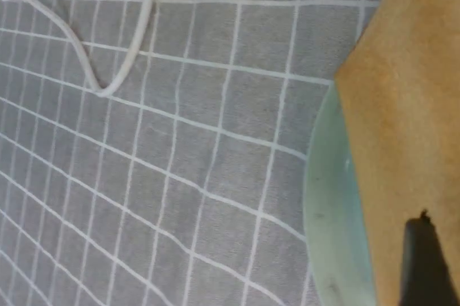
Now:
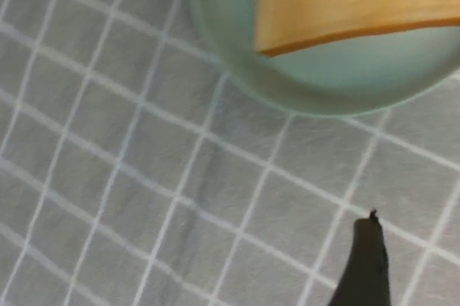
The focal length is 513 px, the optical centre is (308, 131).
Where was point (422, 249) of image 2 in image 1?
out of view
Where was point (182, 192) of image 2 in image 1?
out of view
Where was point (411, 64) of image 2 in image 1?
out of view
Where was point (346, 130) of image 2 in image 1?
out of view
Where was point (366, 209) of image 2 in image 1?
out of view
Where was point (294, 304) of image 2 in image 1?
out of view
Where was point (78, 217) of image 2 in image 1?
out of view
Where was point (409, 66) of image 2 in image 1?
out of view
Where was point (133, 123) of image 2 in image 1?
out of view
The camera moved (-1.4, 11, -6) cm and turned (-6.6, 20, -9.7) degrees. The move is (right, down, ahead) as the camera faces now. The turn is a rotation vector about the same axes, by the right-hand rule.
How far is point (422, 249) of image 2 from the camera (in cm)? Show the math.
In image 1: out of view, so can't triangulate
Depth by eye: about 25.0 cm
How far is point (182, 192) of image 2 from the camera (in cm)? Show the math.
In image 1: out of view, so can't triangulate
Depth by eye: about 30.1 cm
